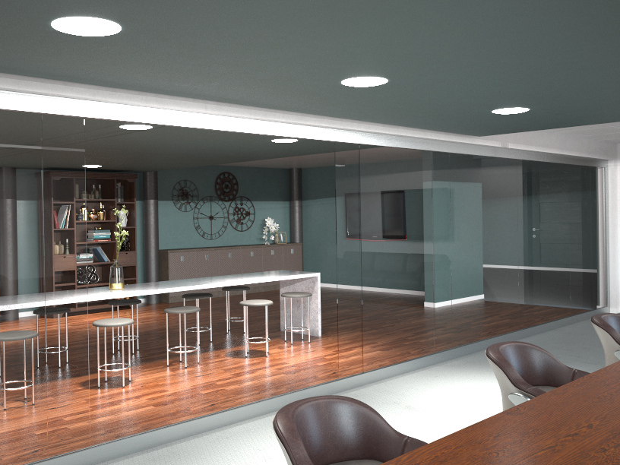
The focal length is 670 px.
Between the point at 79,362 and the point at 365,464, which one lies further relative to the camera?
the point at 79,362

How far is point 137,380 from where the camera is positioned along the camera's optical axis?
5517mm

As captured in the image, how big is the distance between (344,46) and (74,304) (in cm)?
197

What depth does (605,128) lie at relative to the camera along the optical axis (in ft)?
23.6

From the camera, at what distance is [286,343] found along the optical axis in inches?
278

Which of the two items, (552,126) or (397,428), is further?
(552,126)

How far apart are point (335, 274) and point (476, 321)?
233 inches

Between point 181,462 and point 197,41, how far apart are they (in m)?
2.26

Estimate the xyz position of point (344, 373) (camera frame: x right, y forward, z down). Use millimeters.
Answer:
(262, 5150, 1070)

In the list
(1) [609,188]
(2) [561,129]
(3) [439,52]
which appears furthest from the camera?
(1) [609,188]

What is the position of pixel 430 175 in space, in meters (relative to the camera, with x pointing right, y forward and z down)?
(1.06, 5.94, -0.50)

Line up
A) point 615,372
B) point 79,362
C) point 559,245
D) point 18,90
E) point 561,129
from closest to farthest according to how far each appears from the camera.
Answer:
point 615,372 < point 18,90 < point 79,362 < point 561,129 < point 559,245

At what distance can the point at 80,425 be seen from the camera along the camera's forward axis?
11.8ft

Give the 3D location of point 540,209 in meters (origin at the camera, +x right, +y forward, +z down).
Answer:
(2.53, 7.47, -0.26)

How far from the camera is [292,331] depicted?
696 cm

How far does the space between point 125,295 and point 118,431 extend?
5.53 ft

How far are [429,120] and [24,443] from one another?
349 cm

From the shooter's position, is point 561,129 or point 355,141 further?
point 561,129

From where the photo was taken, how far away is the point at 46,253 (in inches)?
136

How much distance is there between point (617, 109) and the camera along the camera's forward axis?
4774 mm

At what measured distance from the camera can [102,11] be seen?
7.38 ft

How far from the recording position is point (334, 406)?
210cm

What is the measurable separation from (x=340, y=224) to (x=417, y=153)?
1.16 m
